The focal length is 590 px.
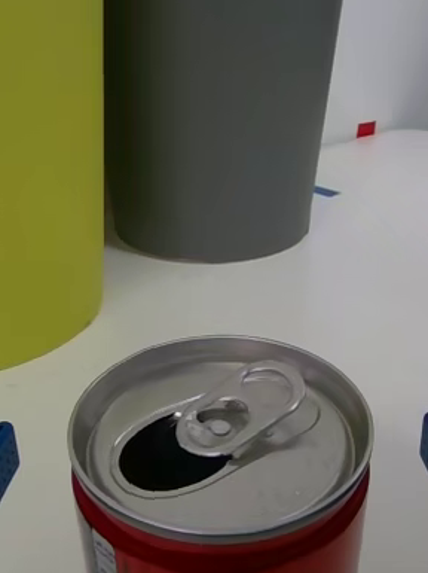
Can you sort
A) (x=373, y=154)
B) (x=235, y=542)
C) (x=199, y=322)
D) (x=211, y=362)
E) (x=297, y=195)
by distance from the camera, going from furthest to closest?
(x=373, y=154) > (x=297, y=195) > (x=199, y=322) > (x=211, y=362) > (x=235, y=542)

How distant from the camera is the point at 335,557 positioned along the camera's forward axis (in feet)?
0.301

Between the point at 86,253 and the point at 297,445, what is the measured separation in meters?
0.248

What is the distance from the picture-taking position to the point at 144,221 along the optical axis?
1.389 feet

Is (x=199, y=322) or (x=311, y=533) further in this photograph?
(x=199, y=322)

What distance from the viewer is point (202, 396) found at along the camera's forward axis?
109mm

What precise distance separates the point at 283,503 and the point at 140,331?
258 millimetres

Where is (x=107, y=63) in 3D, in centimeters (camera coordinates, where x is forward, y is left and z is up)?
(37.6, 6.9, 14.5)

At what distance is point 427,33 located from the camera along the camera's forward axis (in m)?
0.787

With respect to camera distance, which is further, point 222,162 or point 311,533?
point 222,162

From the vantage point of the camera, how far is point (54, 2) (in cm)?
25.1

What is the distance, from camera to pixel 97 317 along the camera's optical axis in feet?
1.160

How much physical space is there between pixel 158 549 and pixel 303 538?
0.021 m

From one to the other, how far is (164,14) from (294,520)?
32.6cm

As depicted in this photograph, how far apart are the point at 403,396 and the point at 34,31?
0.234 metres

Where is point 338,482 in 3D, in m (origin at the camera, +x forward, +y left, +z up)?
(0.090, -0.019, -0.030)

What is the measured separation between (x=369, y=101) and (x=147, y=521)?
0.758m

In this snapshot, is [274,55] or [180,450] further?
[274,55]

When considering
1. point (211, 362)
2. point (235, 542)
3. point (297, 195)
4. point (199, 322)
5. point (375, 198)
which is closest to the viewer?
point (235, 542)

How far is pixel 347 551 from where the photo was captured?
96 millimetres

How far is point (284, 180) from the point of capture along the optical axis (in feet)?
1.353

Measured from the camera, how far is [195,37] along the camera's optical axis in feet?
1.135

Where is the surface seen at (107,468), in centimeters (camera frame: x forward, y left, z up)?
(9.4, 1.7, -2.9)
